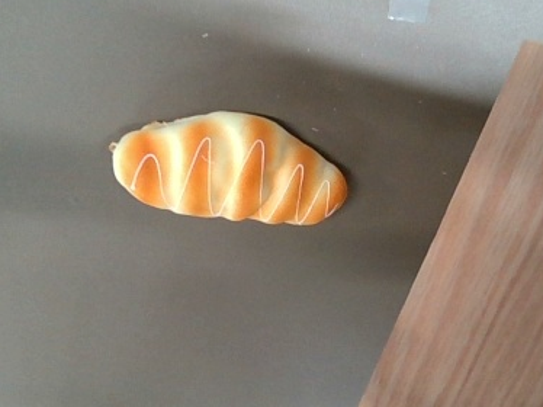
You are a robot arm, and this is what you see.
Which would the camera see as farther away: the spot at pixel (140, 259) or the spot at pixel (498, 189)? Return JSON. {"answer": "spot at pixel (140, 259)"}
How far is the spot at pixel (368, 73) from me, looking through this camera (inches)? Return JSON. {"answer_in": 13.5}
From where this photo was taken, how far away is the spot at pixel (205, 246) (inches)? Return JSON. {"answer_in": 14.5}
